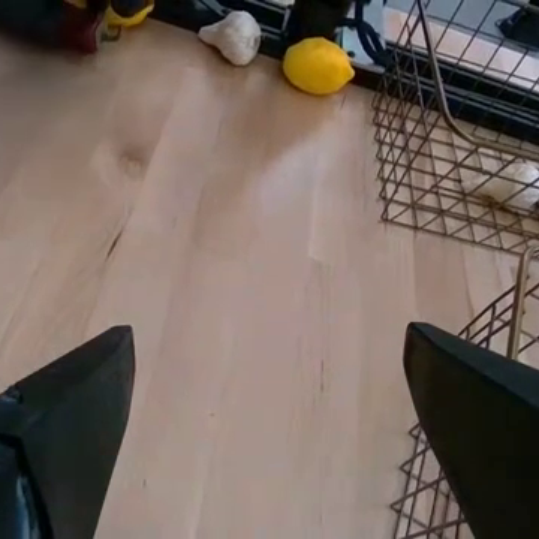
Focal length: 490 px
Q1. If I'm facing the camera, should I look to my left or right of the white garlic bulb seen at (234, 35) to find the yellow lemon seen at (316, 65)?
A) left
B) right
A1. A) left

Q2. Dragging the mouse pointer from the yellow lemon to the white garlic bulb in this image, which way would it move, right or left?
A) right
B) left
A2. B) left

